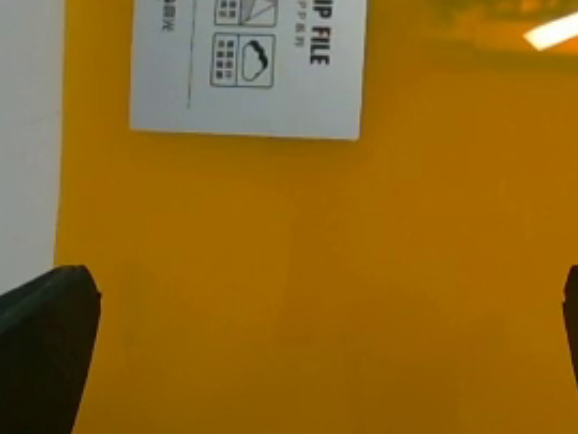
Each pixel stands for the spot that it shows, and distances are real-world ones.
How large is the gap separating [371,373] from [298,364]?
2.2 centimetres

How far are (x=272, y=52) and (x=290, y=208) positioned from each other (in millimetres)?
46

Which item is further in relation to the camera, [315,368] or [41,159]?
[41,159]

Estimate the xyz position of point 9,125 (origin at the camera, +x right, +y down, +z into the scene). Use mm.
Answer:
(-89, -30, 275)

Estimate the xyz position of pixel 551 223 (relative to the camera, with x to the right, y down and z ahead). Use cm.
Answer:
(7.5, 0.2, 23.5)

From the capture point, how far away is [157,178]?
261 millimetres

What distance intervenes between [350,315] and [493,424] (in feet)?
0.169

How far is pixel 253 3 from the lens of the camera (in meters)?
0.244

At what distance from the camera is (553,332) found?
0.234 meters

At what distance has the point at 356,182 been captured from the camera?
0.247m

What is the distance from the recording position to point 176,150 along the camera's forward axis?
259mm

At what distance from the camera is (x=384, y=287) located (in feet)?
0.804

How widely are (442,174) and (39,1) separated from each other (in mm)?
141

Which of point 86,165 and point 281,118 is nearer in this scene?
point 281,118

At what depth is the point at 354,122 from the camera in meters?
0.238

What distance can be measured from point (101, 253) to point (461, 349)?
11.4 centimetres

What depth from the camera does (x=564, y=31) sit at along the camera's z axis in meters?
0.232

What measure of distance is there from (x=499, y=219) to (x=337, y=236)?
48 millimetres

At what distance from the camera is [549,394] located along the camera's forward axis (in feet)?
0.768

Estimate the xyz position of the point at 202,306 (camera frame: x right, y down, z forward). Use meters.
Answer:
(-0.026, 0.027, 0.258)

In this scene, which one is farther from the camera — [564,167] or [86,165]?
[86,165]
